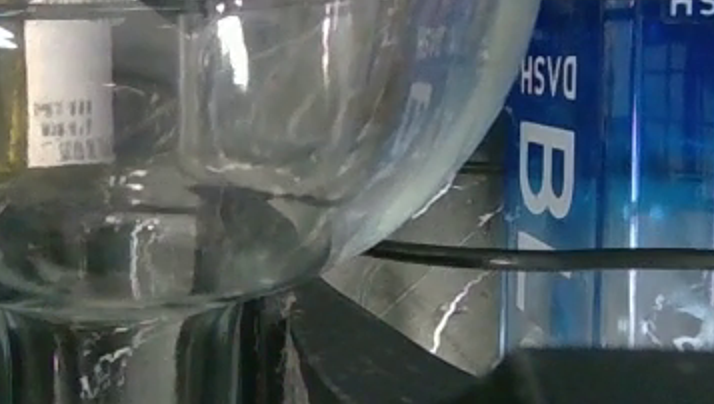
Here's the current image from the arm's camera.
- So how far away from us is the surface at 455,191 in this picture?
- 26.1 cm
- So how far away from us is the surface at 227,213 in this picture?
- 8.5 cm
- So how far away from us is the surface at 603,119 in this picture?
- 17.3 cm
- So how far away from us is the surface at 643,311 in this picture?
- 18.0 cm
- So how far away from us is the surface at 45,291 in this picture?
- 8.2 cm
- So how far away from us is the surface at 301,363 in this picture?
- 8.4 cm
